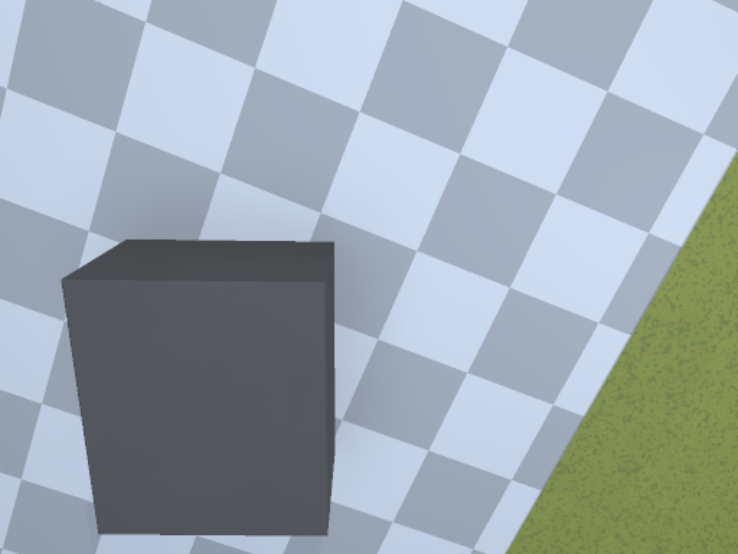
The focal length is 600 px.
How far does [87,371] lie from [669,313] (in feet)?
4.112

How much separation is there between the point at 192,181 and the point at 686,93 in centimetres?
19.4

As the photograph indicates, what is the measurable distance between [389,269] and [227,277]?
76 mm

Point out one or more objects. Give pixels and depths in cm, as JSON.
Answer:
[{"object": "box", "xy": [206, 385], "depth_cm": 20.0}]

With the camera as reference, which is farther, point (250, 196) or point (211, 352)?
point (250, 196)

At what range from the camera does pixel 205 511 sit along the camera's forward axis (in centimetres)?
21.5

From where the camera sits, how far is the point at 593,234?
0.243m

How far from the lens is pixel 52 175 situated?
235 mm

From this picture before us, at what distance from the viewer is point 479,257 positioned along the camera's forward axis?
245 millimetres

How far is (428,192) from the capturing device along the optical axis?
0.779 feet

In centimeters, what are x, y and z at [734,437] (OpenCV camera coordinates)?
(80.7, 35.5, 131.5)

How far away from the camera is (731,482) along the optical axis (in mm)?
1349

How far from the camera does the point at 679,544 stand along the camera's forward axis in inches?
55.10

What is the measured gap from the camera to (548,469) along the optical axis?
27.6cm

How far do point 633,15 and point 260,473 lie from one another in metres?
0.214

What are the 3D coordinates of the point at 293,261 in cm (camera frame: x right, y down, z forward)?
(-2.7, -0.5, 21.3)

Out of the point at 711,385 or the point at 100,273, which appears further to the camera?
the point at 711,385
